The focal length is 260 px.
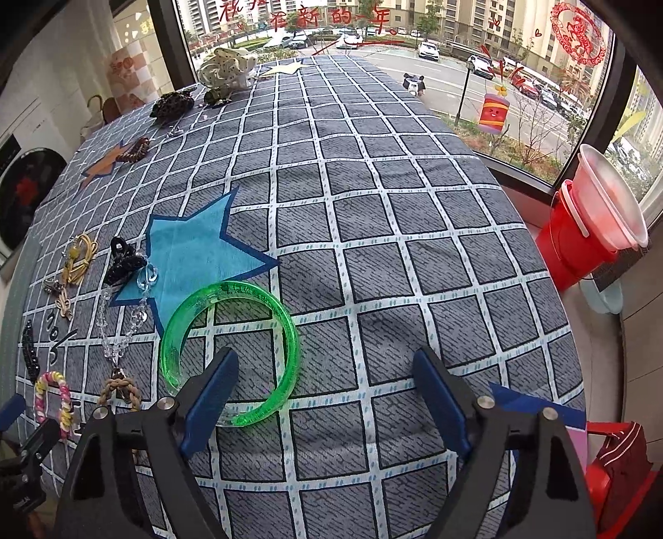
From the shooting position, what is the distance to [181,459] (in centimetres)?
4.7

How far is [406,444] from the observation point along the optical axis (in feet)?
0.325

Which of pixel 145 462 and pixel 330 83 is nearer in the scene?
pixel 145 462

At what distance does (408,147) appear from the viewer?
202 millimetres

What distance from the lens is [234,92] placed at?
0.316 metres

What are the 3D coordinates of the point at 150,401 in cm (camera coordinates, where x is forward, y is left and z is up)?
(11.1, 10.1, -6.9)

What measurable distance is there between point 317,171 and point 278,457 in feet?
0.633

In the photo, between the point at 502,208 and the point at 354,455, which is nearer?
the point at 354,455

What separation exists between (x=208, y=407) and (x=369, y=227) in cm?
13.3

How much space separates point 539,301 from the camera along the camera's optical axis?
0.124 m

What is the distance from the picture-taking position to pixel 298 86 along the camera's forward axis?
0.984 feet

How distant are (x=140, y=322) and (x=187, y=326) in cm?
4.0

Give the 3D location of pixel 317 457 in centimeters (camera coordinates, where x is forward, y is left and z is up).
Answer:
(9.9, 0.3, -8.1)

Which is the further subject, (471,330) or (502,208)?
(502,208)

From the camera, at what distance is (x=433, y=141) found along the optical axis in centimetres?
20.7

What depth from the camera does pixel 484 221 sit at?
15.7 centimetres

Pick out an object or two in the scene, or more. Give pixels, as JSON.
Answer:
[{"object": "green translucent bangle", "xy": [292, 351]}]

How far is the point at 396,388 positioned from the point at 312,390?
0.041 meters
